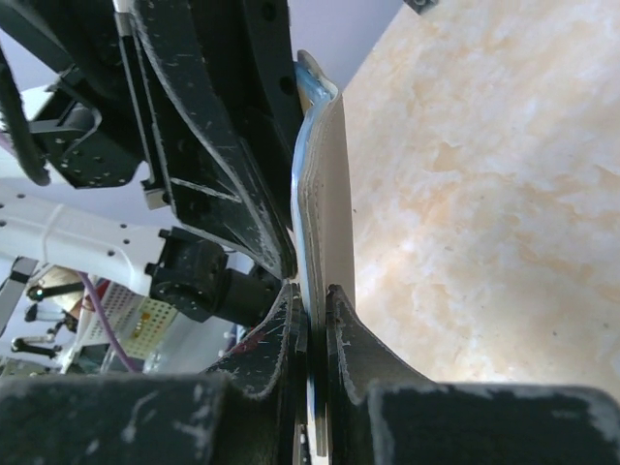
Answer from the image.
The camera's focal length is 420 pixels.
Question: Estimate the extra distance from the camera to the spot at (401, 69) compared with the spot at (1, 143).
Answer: roughly 19.1 cm

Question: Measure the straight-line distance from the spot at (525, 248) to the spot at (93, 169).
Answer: roughly 29.7 cm

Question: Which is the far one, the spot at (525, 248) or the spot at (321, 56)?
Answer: the spot at (321, 56)

